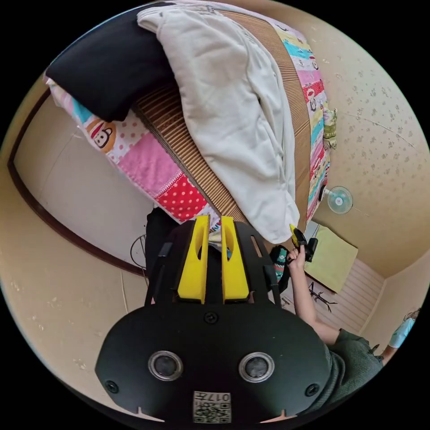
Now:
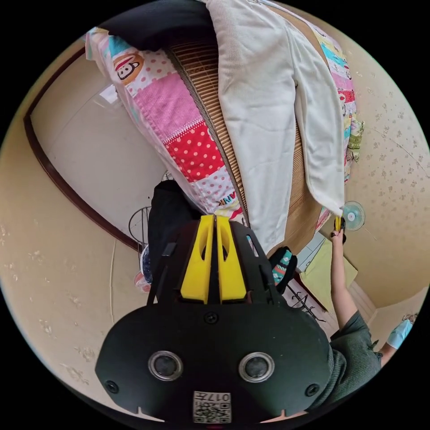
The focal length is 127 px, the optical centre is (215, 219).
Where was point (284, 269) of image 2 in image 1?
[282, 267]
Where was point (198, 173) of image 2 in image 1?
[187, 215]
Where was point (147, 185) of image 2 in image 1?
[141, 216]
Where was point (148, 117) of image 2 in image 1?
[135, 180]
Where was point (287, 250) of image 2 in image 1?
[282, 248]
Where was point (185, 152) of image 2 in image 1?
[173, 202]
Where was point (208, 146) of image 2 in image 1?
[191, 192]
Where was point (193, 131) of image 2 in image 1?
[176, 184]
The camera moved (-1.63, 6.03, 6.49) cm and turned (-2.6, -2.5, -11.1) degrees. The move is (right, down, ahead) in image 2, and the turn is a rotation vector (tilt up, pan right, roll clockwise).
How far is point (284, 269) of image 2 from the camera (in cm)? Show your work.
In image 1: (282, 267)
Lens distortion: too large to triangulate
Depth ≈ 77.9 cm
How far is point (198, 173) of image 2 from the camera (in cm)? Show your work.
In image 1: (187, 215)
Lens distortion: small
Without the rotation = (187, 215) rotated by (2.6, 2.5, 11.1) degrees = (194, 205)
Parallax in y = 205 - 173 = 32 px
Pixels from centre = 205 - 219 = -14 px
Depth = (focal length · move down - pixels from centre · move ahead) / parallax = (127 · 6.03 - (-14) · 6.49) / 32 = (765.81 - (-90.86)) / 32 = 856.67 / 32 = 26.8 cm
